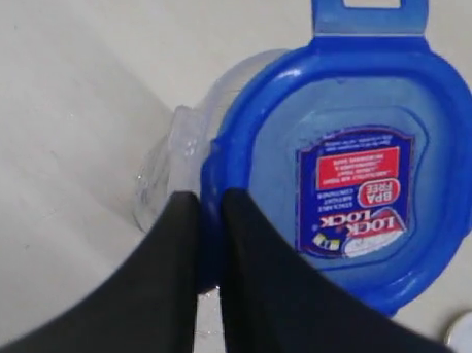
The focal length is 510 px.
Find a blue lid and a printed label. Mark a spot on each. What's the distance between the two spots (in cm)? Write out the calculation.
Blue lid: at (358, 142), depth ≈ 13.7 cm
Printed label: at (352, 196), depth ≈ 14.0 cm
Gap across the image ≈ 1.5 cm
Depth gap = 14.0 - 13.7 = 0.3 cm
Distance = √(gap across the image² + depth gap²) = √(1.5² + 0.3²) = 1.5 cm
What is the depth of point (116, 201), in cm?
31.1
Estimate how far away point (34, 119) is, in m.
0.31
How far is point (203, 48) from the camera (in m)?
0.35
